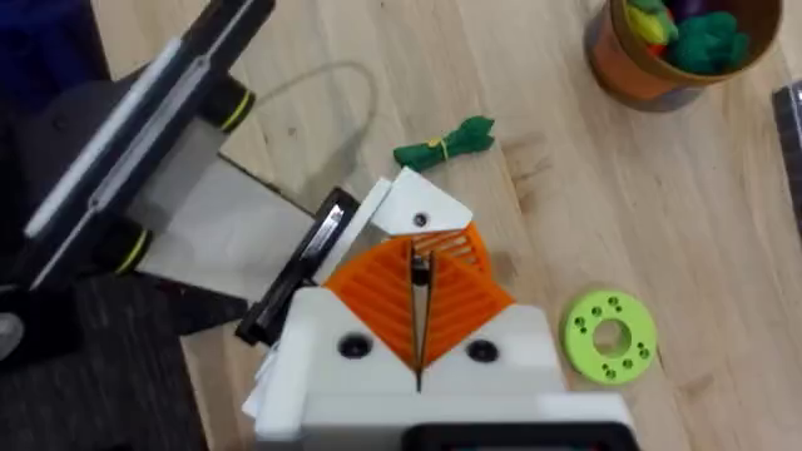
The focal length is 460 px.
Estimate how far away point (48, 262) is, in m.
0.146
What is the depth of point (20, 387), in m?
1.290
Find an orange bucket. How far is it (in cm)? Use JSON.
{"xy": [639, 79], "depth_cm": 41.7}
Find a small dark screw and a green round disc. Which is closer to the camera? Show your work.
Small dark screw: pixel (483, 351), depth ≈ 13.4 cm
Green round disc: pixel (610, 365), depth ≈ 44.0 cm
Comparison: 13.4 < 44.0
Closer: small dark screw
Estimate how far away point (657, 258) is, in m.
0.470
